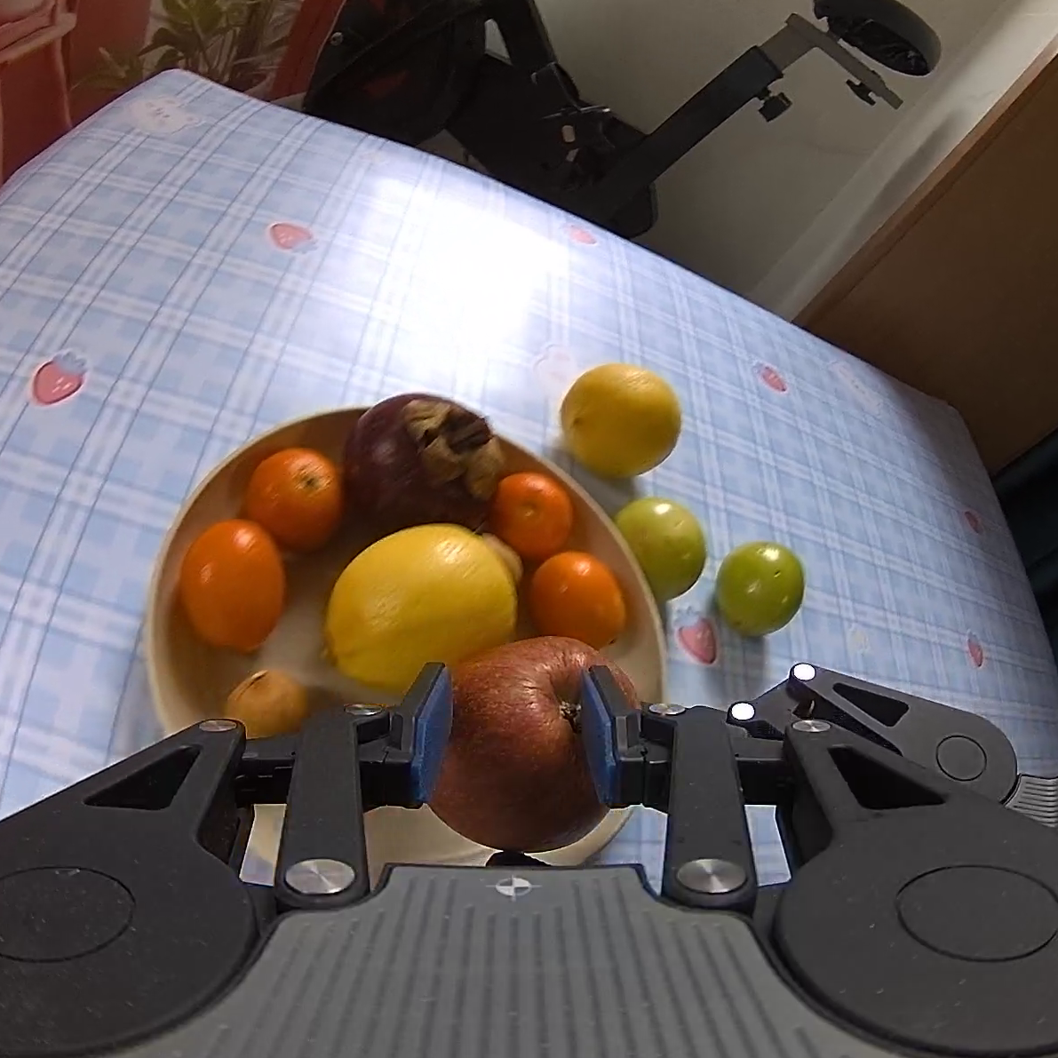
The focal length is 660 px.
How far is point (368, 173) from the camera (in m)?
0.399
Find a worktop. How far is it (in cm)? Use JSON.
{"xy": [112, 278], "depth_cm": 27.2}
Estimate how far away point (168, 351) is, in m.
0.267
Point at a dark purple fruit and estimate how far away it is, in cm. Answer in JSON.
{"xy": [423, 460], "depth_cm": 22.6}
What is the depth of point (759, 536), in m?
0.372
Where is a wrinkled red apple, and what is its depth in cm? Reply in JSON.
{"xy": [521, 744], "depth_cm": 13.8}
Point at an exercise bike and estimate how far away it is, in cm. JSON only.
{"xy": [574, 100], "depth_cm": 74.2}
